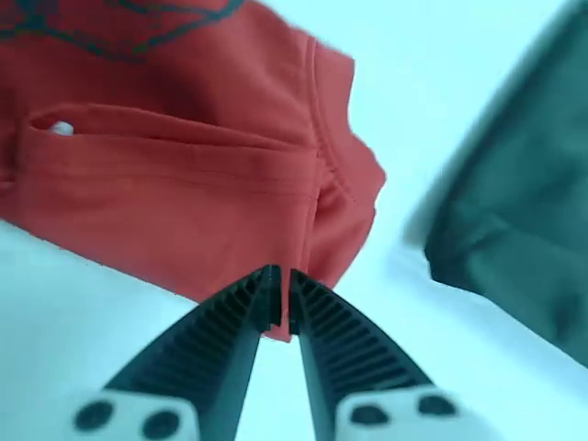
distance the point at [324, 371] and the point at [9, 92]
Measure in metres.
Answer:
Around 0.177 m.
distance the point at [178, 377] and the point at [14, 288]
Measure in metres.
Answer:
Around 0.149 m.
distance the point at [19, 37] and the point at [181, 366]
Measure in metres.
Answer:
Around 0.163 m.
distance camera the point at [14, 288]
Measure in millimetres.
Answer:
190 mm from the camera.
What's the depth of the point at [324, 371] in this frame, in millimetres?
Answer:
89 mm from the camera.
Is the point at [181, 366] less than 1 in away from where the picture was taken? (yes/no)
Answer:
no
